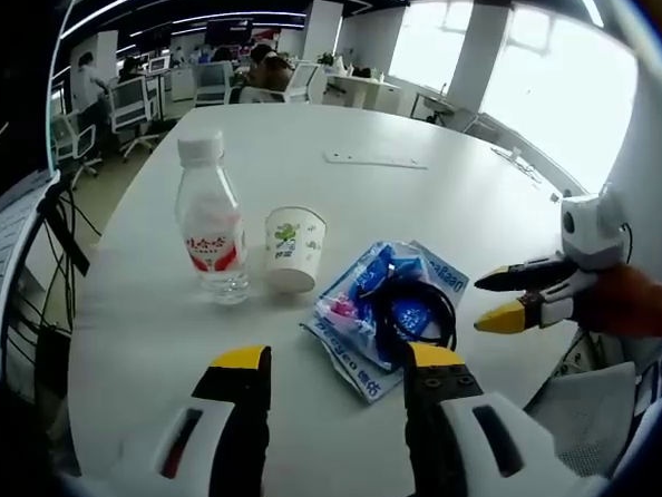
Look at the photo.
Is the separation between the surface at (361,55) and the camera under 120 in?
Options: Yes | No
No
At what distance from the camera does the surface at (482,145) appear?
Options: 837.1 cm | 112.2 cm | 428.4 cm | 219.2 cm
112.2 cm
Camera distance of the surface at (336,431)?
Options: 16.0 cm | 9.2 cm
16.0 cm
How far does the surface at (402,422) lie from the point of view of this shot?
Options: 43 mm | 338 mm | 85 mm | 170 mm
170 mm
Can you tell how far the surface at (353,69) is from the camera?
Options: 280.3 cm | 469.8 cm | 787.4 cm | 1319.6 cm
280.3 cm
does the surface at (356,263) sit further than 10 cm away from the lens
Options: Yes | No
Yes
